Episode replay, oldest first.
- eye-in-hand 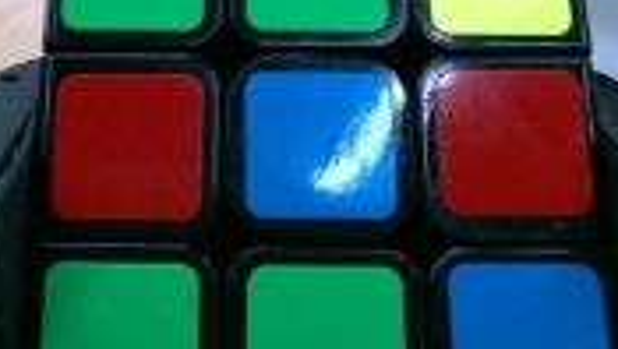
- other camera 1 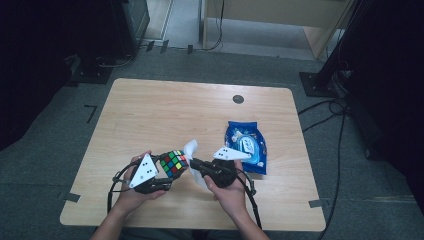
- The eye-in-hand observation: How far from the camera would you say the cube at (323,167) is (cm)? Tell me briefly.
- 8 cm from the camera.
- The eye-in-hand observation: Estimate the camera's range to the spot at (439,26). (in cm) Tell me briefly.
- Roughly 9 cm from the viewpoint.
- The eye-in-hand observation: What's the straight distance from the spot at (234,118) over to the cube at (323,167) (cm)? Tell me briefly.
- My estimate is 1 cm.
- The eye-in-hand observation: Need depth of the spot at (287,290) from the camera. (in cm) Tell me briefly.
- Somewhere near 8 cm.
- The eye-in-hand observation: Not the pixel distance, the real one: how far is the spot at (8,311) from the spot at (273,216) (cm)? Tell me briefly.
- Close to 3 cm.
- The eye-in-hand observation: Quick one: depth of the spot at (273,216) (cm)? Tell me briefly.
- 8 cm, roughly.
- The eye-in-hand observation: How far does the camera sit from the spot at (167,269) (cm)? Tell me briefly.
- I'd estimate 8 cm.
